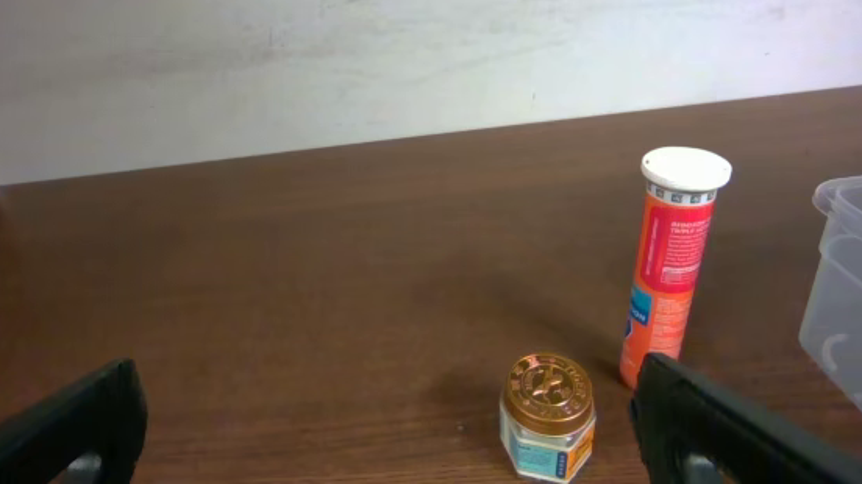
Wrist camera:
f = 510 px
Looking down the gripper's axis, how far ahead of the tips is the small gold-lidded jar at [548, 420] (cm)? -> 8.1 cm
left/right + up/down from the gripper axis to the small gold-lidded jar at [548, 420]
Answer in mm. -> right 66 mm / down 104 mm
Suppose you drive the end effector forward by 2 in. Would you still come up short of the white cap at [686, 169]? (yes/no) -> yes
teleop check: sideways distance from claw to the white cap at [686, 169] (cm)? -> right 12.7 cm
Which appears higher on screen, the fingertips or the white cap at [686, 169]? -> the white cap at [686, 169]
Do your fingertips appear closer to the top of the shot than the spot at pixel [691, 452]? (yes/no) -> yes
